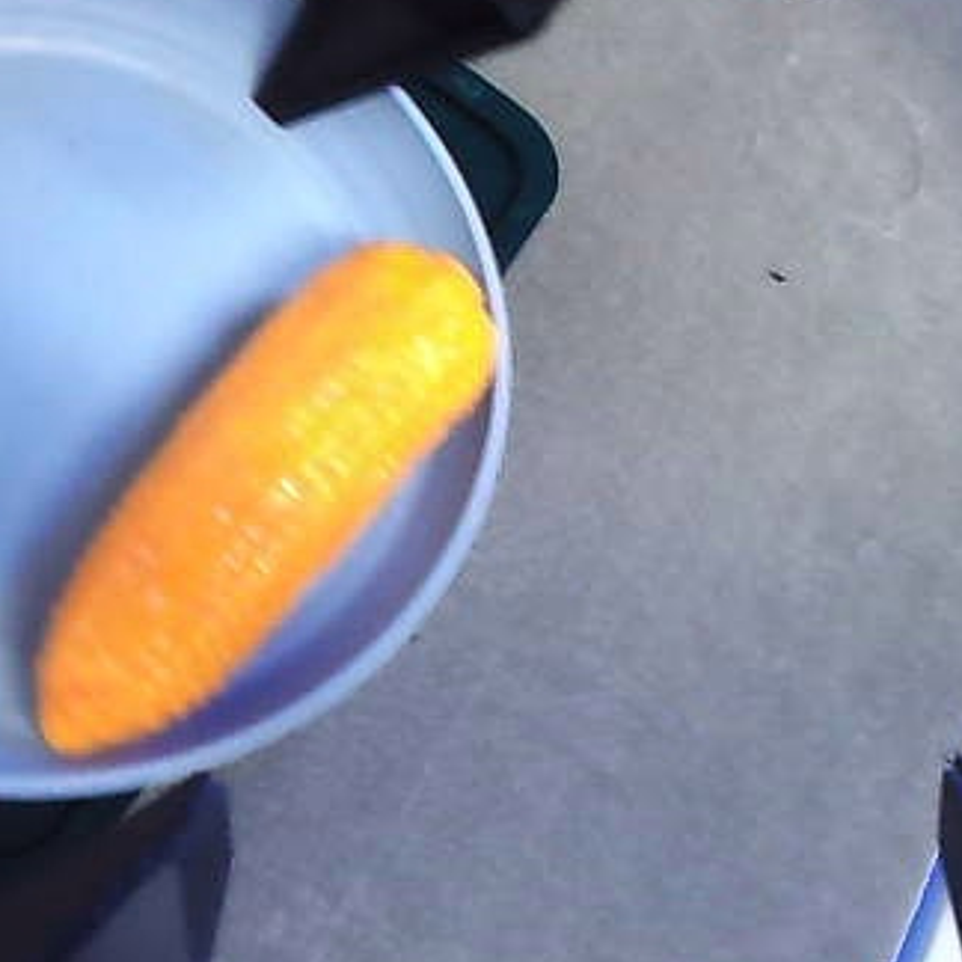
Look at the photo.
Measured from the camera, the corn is 30 centimeters away.
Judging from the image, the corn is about 14 centimeters long.
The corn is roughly 5 centimeters across.
